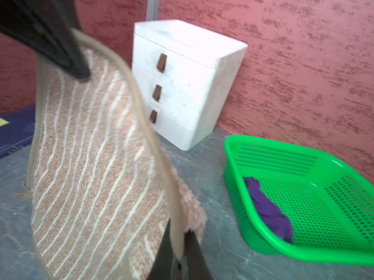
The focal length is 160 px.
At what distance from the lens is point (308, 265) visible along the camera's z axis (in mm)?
327

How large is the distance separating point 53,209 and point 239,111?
58.5cm

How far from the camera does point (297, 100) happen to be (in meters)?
0.502

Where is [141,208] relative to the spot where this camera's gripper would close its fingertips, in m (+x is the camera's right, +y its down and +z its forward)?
(-0.027, -0.003, 0.016)

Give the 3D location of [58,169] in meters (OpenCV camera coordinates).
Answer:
(-0.135, 0.029, 0.157)

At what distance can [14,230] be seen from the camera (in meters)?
0.228

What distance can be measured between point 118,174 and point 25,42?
10.9 cm

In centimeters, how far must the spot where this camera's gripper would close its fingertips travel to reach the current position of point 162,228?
1.2

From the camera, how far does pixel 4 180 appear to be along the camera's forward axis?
0.273 meters

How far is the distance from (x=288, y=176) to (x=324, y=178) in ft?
0.319

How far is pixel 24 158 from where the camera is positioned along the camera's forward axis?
0.316m

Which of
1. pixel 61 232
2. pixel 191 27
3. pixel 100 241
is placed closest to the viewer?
pixel 100 241

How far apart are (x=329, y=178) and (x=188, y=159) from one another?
41.3 cm

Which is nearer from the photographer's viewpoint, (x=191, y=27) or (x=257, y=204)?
(x=257, y=204)

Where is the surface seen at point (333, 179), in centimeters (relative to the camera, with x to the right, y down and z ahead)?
(41.8, 10.6, 47.9)

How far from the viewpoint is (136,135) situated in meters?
0.107

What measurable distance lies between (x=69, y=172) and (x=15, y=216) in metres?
0.205

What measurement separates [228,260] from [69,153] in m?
0.303

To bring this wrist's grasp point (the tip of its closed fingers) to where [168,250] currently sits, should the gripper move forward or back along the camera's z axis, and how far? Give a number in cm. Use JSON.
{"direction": "back", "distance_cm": 2.7}

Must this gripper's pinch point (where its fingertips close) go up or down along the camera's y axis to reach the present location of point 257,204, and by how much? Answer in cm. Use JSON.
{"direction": "down", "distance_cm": 6.4}

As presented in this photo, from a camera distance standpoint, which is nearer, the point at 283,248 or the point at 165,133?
the point at 283,248

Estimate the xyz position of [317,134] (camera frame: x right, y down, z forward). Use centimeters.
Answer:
(39.9, -1.6, 51.0)

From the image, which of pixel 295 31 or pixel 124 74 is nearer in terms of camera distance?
pixel 124 74

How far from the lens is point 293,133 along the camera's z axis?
1.781 feet

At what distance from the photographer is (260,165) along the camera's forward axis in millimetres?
484

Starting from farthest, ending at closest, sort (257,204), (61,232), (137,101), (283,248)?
(257,204) > (283,248) > (61,232) > (137,101)

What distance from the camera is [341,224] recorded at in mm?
425
